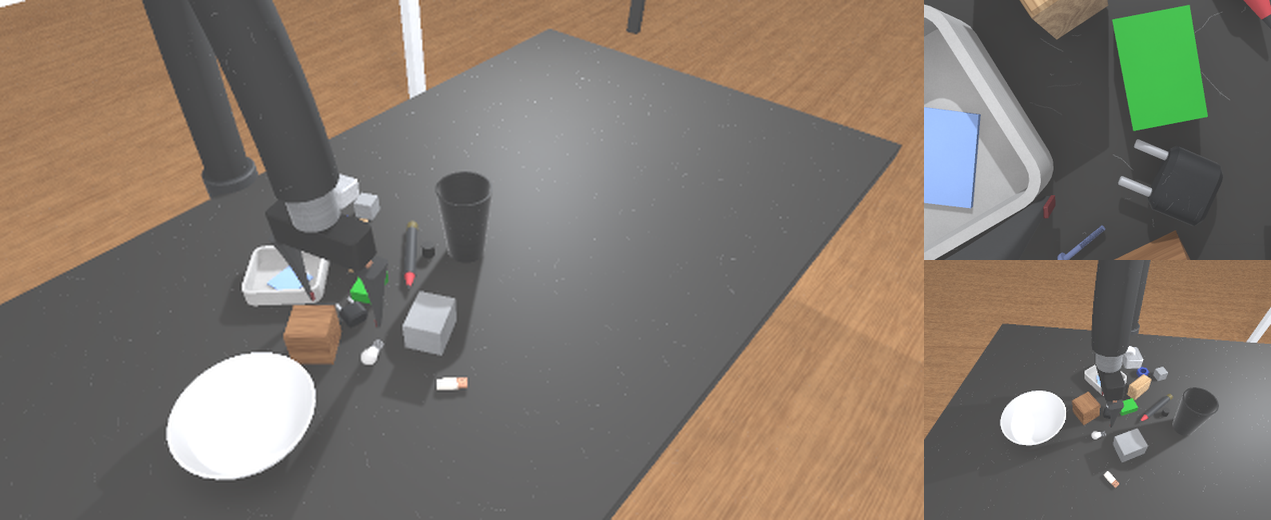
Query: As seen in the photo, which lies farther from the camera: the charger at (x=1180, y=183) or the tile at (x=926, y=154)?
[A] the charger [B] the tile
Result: B
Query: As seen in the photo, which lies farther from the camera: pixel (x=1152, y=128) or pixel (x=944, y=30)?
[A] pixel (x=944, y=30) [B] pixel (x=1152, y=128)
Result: B
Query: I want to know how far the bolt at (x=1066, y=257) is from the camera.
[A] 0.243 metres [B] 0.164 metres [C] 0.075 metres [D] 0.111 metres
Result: B
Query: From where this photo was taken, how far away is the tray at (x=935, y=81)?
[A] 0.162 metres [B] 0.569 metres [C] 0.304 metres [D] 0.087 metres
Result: A
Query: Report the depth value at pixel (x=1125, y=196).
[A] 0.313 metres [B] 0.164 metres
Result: B
